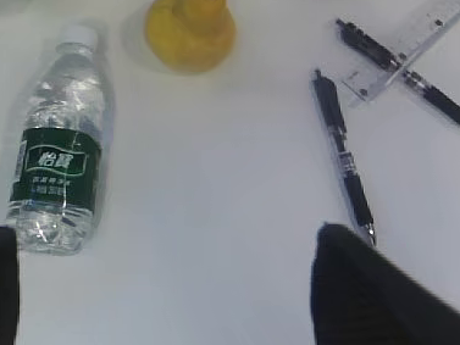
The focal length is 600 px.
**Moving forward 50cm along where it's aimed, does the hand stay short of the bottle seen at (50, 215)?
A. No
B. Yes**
A

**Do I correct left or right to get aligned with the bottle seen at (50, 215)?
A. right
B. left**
B

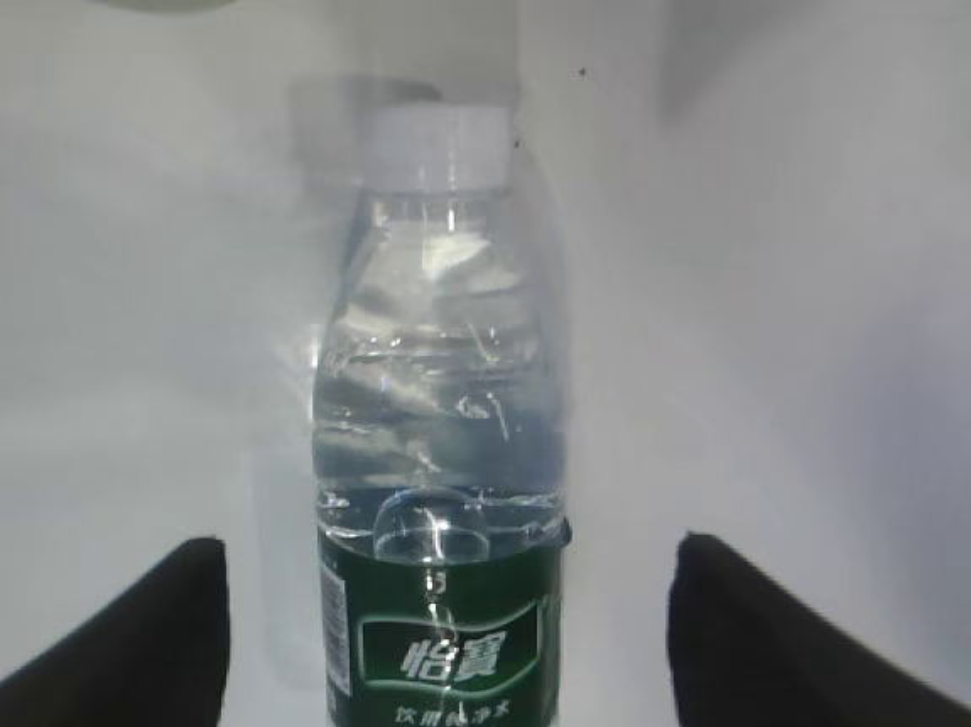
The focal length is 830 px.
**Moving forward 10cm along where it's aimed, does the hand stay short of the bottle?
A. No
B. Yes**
A

